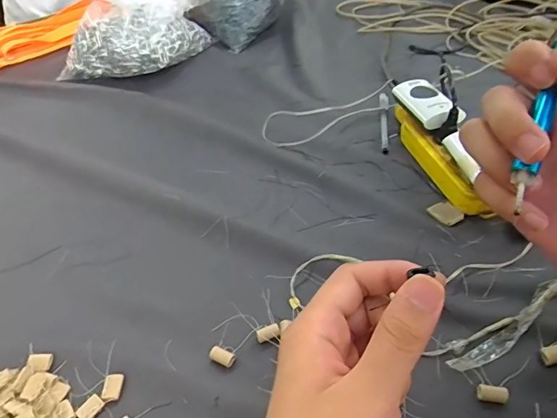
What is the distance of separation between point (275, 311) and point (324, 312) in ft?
0.757

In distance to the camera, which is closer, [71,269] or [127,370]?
[127,370]

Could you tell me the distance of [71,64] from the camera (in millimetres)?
744

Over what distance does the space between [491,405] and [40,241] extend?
1.571ft

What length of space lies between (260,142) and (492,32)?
1.915 ft

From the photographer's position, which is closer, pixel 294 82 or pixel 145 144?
pixel 145 144

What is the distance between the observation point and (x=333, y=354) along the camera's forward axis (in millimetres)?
178

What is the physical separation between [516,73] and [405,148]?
36.7 cm

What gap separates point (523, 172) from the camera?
19.3 cm

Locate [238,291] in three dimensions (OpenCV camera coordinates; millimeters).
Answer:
(-40, 82, 430)

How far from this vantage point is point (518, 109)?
0.622 feet

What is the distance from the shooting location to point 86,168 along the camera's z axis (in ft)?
1.843

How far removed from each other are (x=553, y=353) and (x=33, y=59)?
3.072 feet

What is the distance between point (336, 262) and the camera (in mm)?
434

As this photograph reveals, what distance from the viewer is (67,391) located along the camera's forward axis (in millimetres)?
363

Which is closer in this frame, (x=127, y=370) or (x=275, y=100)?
(x=127, y=370)

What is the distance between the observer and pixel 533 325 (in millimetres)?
374

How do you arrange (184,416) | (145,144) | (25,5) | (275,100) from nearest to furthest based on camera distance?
(184,416)
(145,144)
(275,100)
(25,5)

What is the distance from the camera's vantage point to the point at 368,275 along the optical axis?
0.199 meters

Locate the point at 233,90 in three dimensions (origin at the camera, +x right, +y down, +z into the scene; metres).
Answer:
(-0.072, -0.189, 0.686)

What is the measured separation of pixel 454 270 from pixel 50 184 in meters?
0.487

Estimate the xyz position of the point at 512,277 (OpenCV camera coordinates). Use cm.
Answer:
(22.7, 6.6, 41.9)

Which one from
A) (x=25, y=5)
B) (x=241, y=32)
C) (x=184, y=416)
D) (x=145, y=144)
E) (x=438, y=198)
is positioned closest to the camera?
(x=184, y=416)
